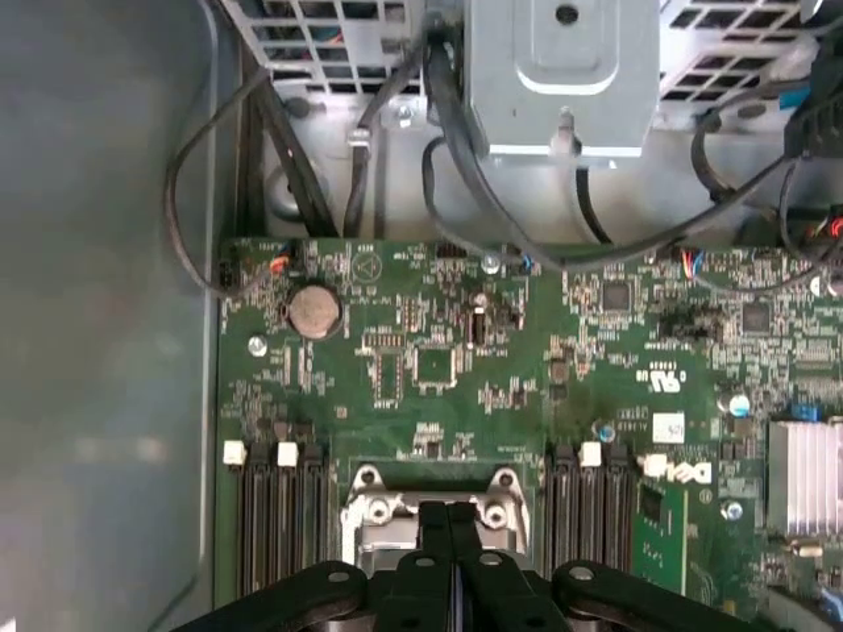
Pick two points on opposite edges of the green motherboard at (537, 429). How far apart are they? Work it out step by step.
Real span ≈ 22.6 cm
Edges: (218, 420), (770, 436)
Span in pixels = sqrt((770 - 218)^2 + (436 - 420)^2) = 552 px
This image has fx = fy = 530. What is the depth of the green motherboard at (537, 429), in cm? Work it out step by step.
Distance = focal length * real span / span in pixels = 530 * 22.6 / 552 = 21.7 cm
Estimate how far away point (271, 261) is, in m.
0.20
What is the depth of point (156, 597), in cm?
17.1
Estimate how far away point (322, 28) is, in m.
0.17
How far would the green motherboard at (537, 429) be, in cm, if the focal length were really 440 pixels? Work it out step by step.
Distance = focal length * real span / span in pixels = 440 * 22.6 / 552 = 18.0 cm
